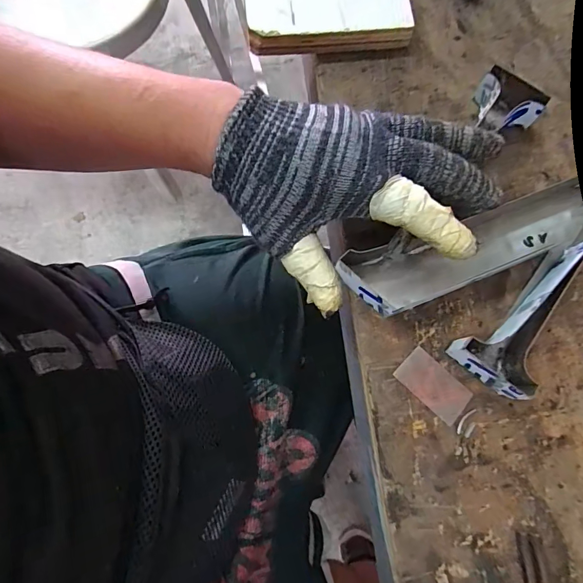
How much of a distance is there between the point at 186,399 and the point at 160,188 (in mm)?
917

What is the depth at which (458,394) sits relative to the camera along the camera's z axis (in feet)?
0.821

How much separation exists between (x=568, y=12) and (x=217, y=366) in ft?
1.357

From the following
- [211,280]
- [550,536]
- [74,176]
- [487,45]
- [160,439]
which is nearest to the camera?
[550,536]

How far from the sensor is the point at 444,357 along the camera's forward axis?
25.6cm

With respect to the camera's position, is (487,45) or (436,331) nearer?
(436,331)

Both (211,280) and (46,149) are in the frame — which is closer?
(46,149)

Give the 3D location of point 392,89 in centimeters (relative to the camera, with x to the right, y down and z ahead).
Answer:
(7.6, -15.3, 30.3)

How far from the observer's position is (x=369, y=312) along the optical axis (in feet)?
0.862

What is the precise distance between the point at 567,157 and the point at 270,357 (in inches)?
11.74

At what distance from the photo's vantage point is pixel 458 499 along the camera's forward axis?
236 millimetres

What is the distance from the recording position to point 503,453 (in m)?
0.243

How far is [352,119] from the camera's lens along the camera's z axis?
23.8cm

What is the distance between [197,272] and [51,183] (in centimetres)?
95.3

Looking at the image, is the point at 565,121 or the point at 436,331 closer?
the point at 436,331

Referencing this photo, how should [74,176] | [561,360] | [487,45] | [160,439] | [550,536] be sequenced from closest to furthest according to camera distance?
[550,536], [561,360], [160,439], [487,45], [74,176]

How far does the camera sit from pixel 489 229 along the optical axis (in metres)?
0.277

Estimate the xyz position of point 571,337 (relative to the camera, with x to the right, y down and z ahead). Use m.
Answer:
(0.182, 0.030, 0.261)

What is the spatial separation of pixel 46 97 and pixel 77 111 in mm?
19

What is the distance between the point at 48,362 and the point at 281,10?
29.2cm

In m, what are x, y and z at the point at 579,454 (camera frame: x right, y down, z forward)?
(0.175, 0.099, 0.243)

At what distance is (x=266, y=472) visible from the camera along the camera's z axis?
38.2 cm

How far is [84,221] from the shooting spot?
1.129 metres
